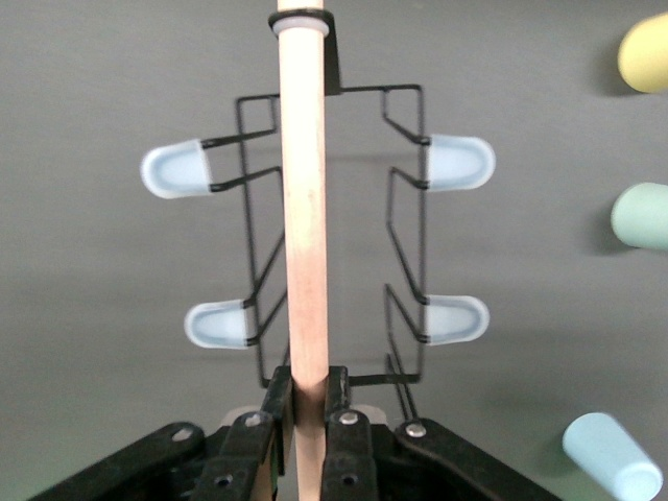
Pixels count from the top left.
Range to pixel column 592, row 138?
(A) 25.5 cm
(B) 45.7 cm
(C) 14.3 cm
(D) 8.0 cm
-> B
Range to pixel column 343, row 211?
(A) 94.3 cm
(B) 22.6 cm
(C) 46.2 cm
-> C
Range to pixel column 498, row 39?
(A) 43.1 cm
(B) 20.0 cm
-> A
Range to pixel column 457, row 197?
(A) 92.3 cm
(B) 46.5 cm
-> B
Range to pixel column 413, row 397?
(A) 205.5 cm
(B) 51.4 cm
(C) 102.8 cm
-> B
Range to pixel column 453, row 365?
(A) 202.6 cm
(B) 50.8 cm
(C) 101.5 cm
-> B
